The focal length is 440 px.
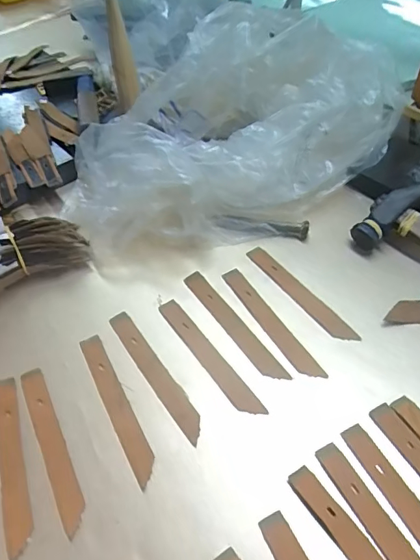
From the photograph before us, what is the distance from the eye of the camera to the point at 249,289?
390mm

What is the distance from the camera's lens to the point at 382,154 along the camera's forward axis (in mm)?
459

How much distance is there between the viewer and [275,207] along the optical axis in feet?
1.423

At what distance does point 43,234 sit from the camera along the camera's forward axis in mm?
404

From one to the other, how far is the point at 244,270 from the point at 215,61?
21.3 centimetres

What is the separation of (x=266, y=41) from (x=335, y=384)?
35.0 cm

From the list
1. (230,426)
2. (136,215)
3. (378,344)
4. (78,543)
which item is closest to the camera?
(78,543)

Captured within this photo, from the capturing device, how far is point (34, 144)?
0.513 m

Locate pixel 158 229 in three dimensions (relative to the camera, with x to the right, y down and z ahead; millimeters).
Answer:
(-50, -50, 430)

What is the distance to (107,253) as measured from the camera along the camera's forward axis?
423mm

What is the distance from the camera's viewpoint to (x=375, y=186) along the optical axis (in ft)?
1.480

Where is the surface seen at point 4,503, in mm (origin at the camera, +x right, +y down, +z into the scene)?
(-134, 145, 286)

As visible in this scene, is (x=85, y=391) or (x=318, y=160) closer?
(x=85, y=391)

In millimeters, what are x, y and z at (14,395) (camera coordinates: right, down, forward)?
(-149, 88, 334)

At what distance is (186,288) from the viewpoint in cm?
39.8

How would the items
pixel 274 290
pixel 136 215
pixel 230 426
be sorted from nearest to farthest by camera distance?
1. pixel 230 426
2. pixel 274 290
3. pixel 136 215

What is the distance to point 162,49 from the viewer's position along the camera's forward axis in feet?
1.798

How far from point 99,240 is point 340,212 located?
241mm

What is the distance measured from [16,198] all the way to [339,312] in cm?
33.8

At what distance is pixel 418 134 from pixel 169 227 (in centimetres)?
30.0

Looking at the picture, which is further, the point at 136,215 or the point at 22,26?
the point at 22,26

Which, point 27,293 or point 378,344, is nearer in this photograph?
point 378,344

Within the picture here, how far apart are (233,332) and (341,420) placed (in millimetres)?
106
